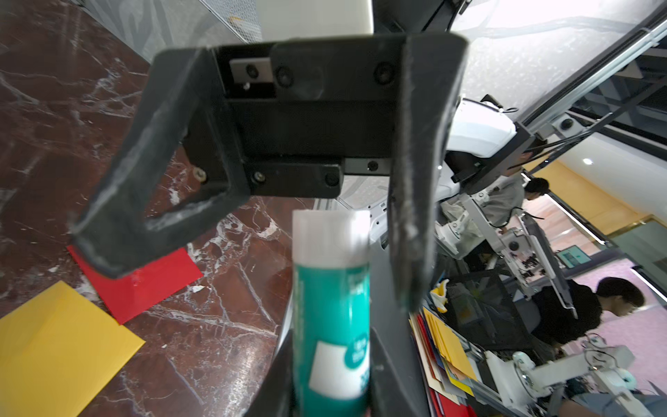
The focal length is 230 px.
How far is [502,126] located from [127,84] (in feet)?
2.263

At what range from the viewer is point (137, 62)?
0.537 m

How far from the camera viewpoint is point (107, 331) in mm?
261

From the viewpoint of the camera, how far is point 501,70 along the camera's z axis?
0.574 m

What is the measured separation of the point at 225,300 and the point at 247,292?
4.0cm

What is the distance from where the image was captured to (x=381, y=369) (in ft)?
0.217

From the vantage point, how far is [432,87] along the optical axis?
2.63 inches

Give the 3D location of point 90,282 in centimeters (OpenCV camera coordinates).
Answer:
(-28.5, 8.2, 27.5)

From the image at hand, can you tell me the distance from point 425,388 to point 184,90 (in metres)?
0.684

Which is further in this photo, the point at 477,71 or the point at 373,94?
the point at 477,71

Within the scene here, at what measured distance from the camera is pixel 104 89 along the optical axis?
437mm

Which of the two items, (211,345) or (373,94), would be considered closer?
(373,94)

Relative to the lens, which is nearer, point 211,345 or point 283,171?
point 283,171

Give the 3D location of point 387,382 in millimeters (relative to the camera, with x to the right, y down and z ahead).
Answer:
(15, 44, 62)

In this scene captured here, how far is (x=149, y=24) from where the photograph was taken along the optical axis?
59.1 centimetres

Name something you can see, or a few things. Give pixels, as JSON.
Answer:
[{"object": "glue stick", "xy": [329, 314]}]

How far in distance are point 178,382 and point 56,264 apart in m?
0.189

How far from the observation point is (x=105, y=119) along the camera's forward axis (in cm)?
40.5
